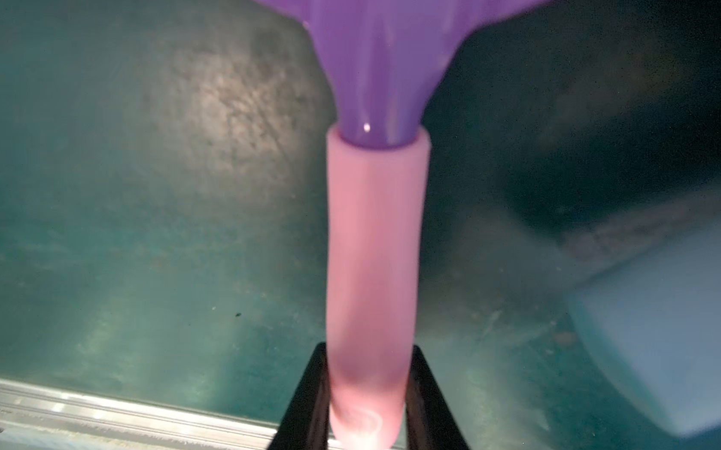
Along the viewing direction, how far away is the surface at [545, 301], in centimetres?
9.1 centimetres
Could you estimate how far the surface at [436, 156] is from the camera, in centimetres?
6.2 centimetres
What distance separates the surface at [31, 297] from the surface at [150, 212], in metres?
0.078 metres
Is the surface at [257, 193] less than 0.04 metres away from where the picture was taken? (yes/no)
No
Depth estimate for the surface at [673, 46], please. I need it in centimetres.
4.7 centimetres
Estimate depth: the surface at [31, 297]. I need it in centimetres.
10.7 centimetres
